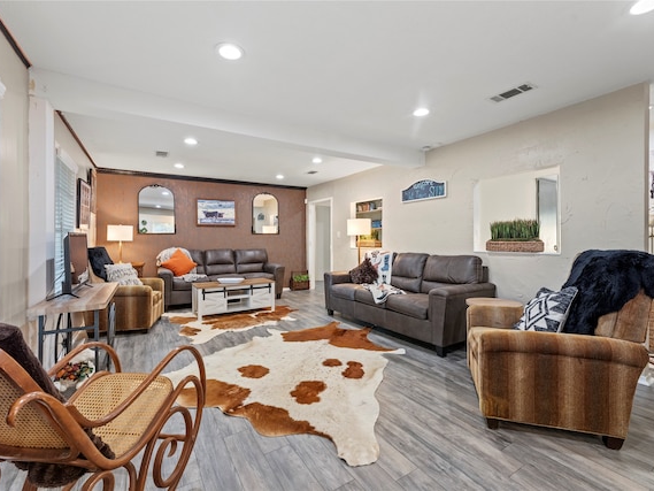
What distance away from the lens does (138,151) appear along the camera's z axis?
4.33m

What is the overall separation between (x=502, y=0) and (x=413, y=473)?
8.19 feet

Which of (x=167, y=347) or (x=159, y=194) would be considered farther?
(x=159, y=194)

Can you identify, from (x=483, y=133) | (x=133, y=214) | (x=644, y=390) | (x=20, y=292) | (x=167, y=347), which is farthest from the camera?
(x=133, y=214)

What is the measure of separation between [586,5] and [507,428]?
2461 mm

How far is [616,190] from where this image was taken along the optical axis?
279 cm

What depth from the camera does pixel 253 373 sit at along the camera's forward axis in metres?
2.63

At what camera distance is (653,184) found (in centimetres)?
356

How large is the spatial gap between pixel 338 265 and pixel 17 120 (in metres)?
5.17

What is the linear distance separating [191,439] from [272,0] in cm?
226

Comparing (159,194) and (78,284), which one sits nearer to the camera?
(78,284)

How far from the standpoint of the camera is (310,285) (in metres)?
7.31

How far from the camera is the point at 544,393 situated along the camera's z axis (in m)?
1.85

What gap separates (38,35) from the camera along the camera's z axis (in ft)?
6.30

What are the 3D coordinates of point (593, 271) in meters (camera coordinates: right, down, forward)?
(1.71, 0.17, 2.08)

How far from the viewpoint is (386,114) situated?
3.26 m

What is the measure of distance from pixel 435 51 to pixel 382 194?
3.30 m

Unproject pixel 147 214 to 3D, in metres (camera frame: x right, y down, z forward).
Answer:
(-3.36, -0.58, 5.78)

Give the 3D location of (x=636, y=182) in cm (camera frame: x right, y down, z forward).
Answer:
(254, -52, 268)

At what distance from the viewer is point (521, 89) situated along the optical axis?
9.03 ft

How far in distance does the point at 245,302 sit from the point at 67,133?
3046 mm

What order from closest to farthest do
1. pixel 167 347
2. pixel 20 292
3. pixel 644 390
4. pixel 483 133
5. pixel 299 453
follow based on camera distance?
1. pixel 299 453
2. pixel 20 292
3. pixel 644 390
4. pixel 167 347
5. pixel 483 133

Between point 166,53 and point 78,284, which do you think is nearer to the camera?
point 166,53
